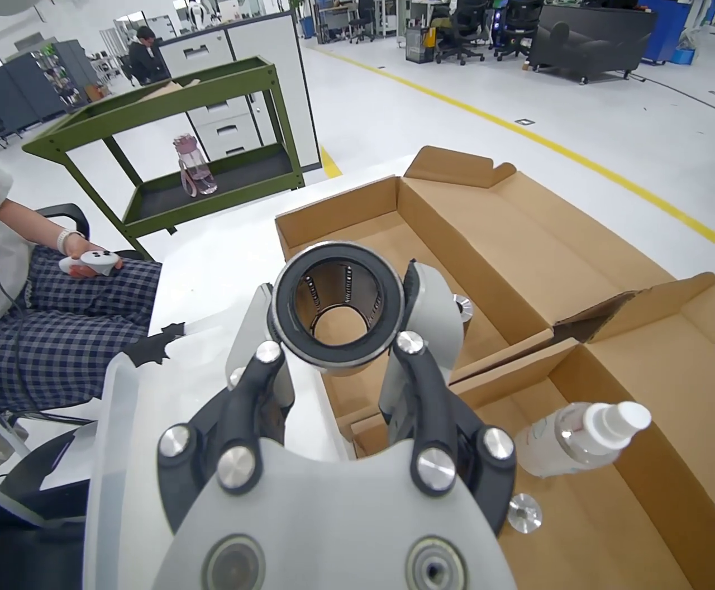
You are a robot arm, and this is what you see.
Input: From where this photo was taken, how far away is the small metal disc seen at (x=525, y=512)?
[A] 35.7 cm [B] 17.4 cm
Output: [B] 17.4 cm
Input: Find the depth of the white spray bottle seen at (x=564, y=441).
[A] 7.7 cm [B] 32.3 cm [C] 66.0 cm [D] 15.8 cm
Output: [D] 15.8 cm
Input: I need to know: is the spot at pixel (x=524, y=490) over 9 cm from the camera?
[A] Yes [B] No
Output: [A] Yes
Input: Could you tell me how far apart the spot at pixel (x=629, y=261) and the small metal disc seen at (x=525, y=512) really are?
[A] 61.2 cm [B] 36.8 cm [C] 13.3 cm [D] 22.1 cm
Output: [B] 36.8 cm
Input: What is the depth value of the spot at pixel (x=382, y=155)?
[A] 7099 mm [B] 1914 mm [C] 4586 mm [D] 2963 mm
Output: [B] 1914 mm
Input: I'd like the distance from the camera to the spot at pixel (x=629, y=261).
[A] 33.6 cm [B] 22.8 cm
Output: [A] 33.6 cm
